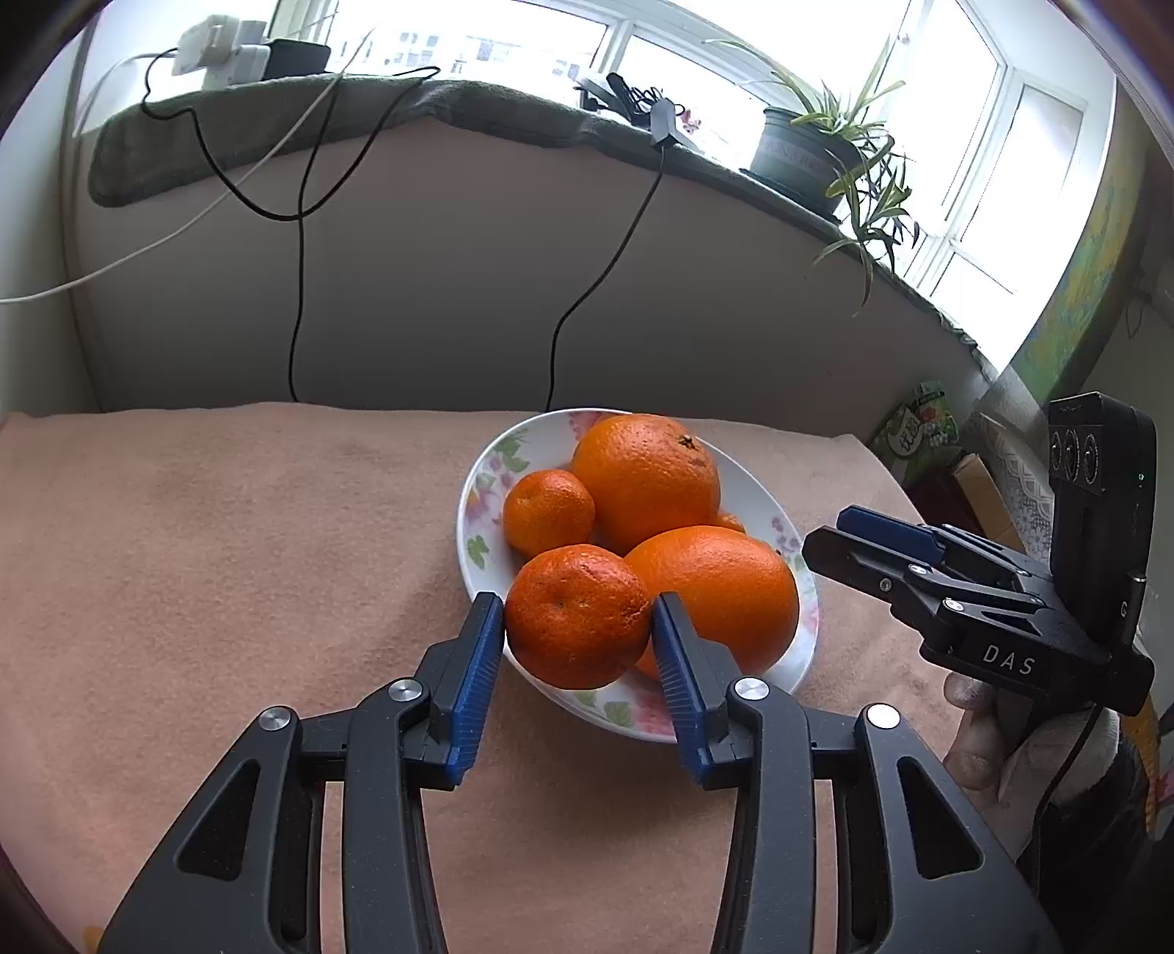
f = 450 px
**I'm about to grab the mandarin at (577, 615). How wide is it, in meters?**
0.038 m

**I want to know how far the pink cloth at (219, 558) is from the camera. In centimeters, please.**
15.1 cm

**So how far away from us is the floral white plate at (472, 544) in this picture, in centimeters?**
17.0 cm

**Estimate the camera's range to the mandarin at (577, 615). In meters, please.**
0.109 m

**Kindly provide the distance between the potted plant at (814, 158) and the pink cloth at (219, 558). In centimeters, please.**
63.4 cm

